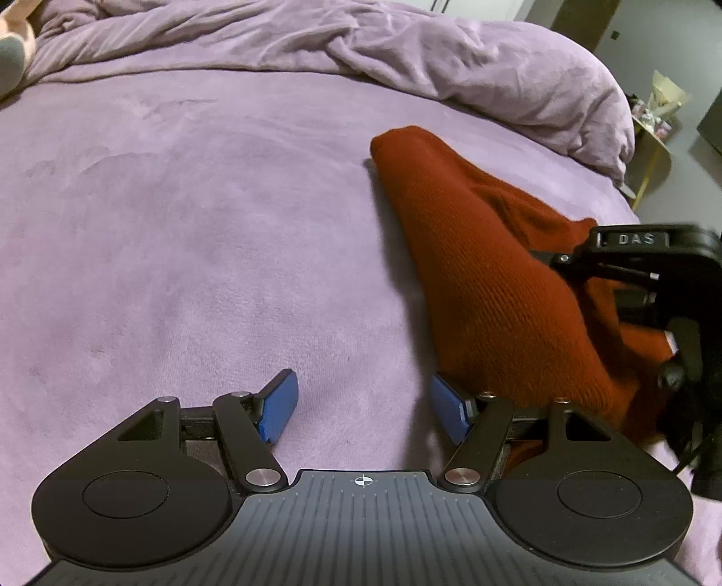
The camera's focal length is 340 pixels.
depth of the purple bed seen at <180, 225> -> 18.8cm.
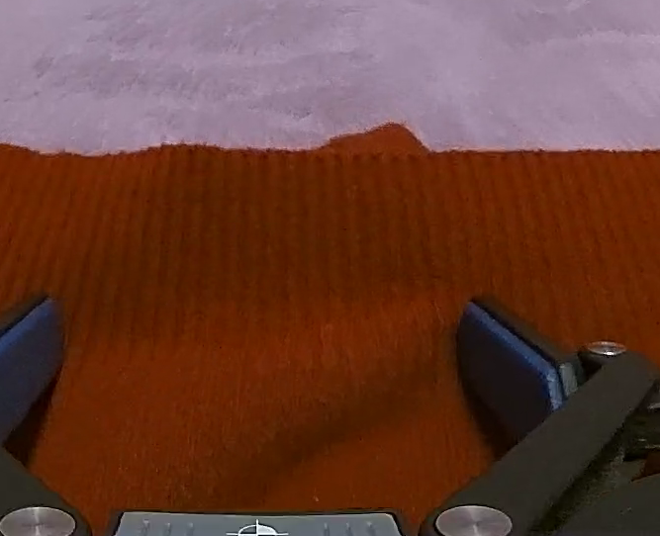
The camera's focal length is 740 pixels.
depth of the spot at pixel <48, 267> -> 16.8cm.
